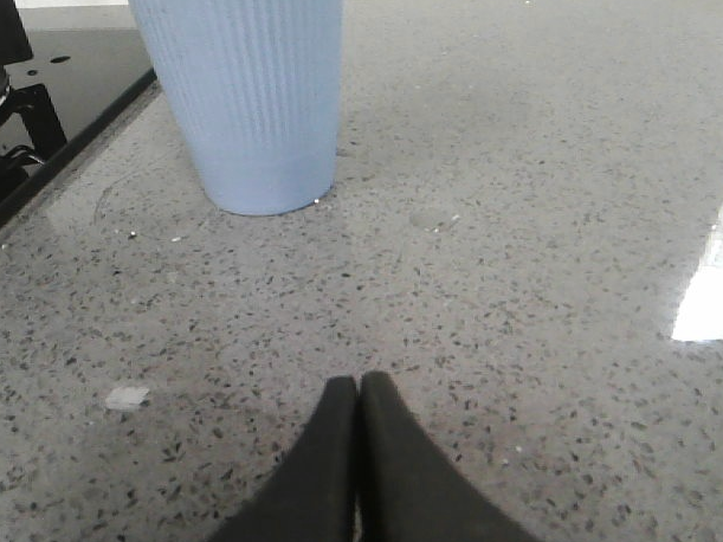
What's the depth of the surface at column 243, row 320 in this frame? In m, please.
0.186 m
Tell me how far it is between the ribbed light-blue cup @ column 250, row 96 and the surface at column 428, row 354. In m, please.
0.104 m
